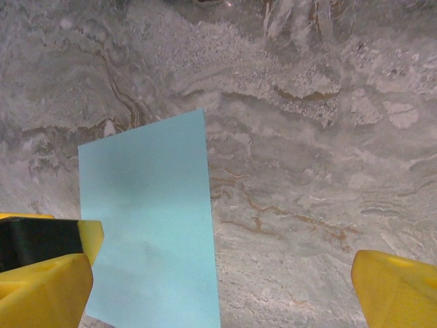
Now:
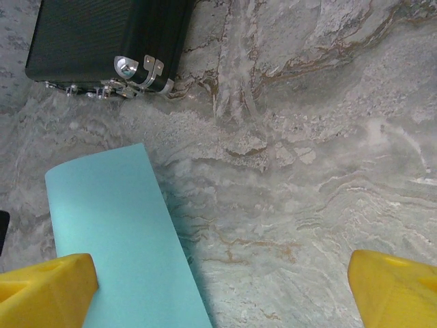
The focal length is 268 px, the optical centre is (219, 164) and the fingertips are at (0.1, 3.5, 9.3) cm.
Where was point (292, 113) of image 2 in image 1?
[394, 46]
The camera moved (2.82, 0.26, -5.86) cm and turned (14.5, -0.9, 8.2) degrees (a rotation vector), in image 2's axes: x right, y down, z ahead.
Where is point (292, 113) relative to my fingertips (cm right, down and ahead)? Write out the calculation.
Same point in image 1: (394, 46)
Lens distortion: small
Without the rotation = (394, 46) rotated by (-14.5, 0.9, -8.2) degrees = (372, 98)
Parallax in x = 372 − 292 = 80 px
Pixels from centre = 372 − 219 = 153 px
Depth = (focal length × move right − pixels from centre × move ahead) ÷ parallax = (268 × 2.82 − 153 × (-5.86)) ÷ 80 = (755.76 − (-896.58)) ÷ 80 = 1652.34 ÷ 80 = 20.7 cm
Right of the camera = (x − centre x) × depth ÷ focal length = (292 − 219) × 20.7 ÷ 268 = 5.6 cm
Down from the camera = (y − centre y) × depth ÷ focal length = (113 − 164) × 20.7 ÷ 268 = -3.9 cm
From the fingertips = (right, down, depth) − fingertips = (5.6, -3.9, 20.7) − (0.1, 3.5, 9.3) = (5.5, -7.4, 11.4) cm
Would closing now pinch that exact spot? no
